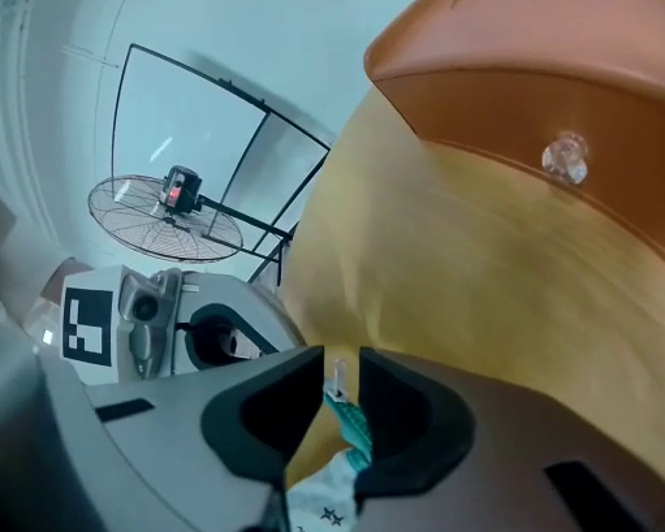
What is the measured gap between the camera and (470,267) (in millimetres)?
90

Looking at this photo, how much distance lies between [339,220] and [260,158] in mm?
1340

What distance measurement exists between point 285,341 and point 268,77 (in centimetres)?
142.3

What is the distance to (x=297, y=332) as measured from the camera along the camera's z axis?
4.84 inches

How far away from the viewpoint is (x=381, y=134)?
0.597 ft

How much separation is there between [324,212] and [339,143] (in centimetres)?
12.4

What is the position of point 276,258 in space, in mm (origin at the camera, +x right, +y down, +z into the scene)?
(-563, -76, 1948)

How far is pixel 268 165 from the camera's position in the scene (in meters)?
1.283

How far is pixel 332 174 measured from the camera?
244 mm

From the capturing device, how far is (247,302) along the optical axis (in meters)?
0.123

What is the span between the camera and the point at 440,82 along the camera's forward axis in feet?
0.225

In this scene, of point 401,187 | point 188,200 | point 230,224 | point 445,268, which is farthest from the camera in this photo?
point 230,224

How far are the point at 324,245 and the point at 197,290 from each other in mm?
126

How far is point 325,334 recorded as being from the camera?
0.166 m

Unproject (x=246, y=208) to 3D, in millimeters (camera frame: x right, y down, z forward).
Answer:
(-740, -483, 1582)

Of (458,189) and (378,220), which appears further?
(378,220)

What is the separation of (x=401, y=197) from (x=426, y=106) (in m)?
0.067

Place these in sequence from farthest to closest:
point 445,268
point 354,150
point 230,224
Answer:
1. point 230,224
2. point 354,150
3. point 445,268

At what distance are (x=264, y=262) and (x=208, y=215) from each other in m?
0.770

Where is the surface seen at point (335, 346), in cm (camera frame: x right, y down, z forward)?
(0.2, 6.5, 15.4)

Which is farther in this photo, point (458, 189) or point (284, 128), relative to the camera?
point (284, 128)

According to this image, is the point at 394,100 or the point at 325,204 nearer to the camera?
the point at 394,100

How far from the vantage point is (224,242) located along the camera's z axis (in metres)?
1.530
